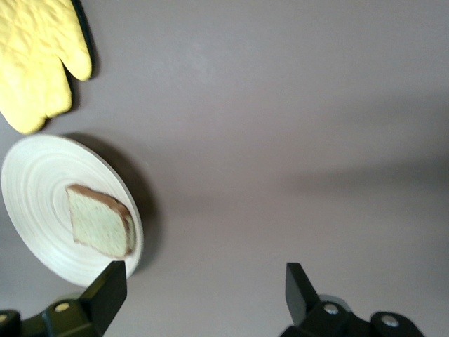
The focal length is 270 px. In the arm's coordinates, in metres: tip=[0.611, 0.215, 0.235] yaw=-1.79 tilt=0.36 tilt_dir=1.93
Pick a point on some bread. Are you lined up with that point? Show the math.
Bread: pixel (102, 220)
Spot straight below the gripper: (267, 162)
Offset right in the picture ≈ -0.264 m
Offset up in the picture ≈ -0.108 m
Picture right, in the arm's axes = (cos(yaw), sin(yaw)) = (cos(-1.79), sin(-1.79)) = (-0.217, -0.976)
Picture up, in the arm's axes = (-sin(yaw), cos(yaw)) = (0.976, -0.217)
Move = offset right × picture right + offset up × picture up = -0.264 × (-0.217, -0.976) + (-0.108) × (0.976, -0.217) = (-0.048, 0.281) m
Target = tip + move = (0.611, 0.215) + (-0.048, 0.281) = (0.563, 0.496) m
Length of the move = √((-0.048)² + 0.281²) = 0.285 m
Lined up (within 0.02 m)? 0.285 ≥ 0.02, so no
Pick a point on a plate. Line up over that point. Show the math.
Plate: pixel (43, 164)
Spot straight below the gripper: (267, 162)
Offset right in the picture ≈ -0.390 m
Offset up in the picture ≈ -0.025 m
Picture right, in the arm's axes = (cos(yaw), sin(yaw)) = (cos(-1.79), sin(-1.79)) = (-0.217, -0.976)
Picture up, in the arm's axes = (-sin(yaw), cos(yaw)) = (0.976, -0.217)
Move = offset right × picture right + offset up × picture up = -0.390 × (-0.217, -0.976) + (-0.025) × (0.976, -0.217) = (0.060, 0.386) m
Target = tip + move = (0.611, 0.215) + (0.060, 0.386) = (0.671, 0.601) m
Length of the move = √(0.060² + 0.386²) = 0.391 m
Lined up before the move (within 0.02 m)? 0.391 ≥ 0.02, so no
